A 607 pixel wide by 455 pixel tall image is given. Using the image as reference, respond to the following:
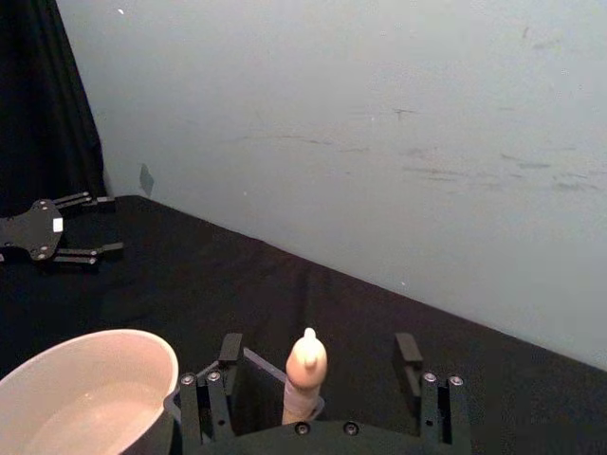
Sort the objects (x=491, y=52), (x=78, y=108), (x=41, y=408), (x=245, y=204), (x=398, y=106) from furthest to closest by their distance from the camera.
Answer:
(x=78, y=108) > (x=245, y=204) > (x=398, y=106) > (x=491, y=52) > (x=41, y=408)

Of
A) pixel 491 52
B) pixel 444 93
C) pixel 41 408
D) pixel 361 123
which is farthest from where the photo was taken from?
pixel 361 123

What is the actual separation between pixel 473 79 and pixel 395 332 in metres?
0.263

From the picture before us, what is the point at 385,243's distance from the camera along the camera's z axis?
46.6cm

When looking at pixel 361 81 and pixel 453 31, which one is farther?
pixel 361 81

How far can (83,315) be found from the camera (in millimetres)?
469

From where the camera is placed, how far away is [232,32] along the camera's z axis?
1.676 ft

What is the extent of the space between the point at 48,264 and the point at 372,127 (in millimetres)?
360

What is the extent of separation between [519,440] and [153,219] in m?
0.672

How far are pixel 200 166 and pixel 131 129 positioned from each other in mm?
243

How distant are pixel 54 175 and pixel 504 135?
0.990 metres

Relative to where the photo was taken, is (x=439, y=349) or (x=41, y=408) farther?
(x=439, y=349)

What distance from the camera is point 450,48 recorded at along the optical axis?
1.120ft

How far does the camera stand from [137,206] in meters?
0.815

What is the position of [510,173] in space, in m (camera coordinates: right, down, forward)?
(0.195, -0.050, 0.345)

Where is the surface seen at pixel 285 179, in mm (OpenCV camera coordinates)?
(-23, -70, 545)

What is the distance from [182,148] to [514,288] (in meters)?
0.581

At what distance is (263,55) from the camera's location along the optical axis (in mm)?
490

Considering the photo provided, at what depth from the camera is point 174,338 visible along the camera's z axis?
425 millimetres

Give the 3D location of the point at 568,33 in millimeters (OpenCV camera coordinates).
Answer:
(205, -149, 284)

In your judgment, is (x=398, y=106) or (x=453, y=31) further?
(x=398, y=106)

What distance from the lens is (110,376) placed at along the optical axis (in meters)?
0.316

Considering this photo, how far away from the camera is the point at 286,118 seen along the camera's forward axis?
50.1 centimetres
